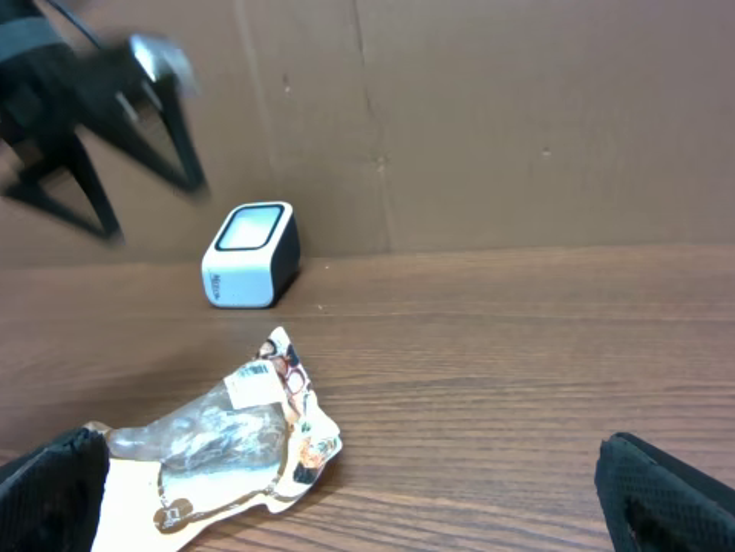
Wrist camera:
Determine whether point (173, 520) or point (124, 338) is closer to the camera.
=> Point (173, 520) is closer to the camera.
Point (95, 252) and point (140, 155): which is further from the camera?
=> Point (95, 252) sits farther back.
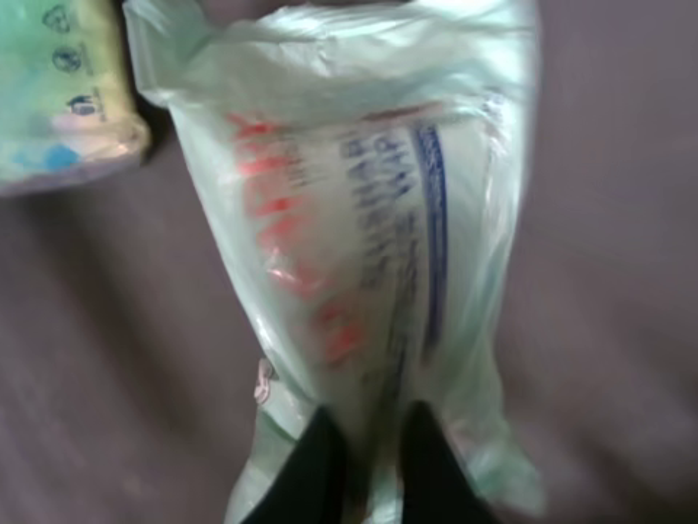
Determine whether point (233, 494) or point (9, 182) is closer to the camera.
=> Point (9, 182) is closer to the camera.
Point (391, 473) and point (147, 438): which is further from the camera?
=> Point (147, 438) sits farther back.
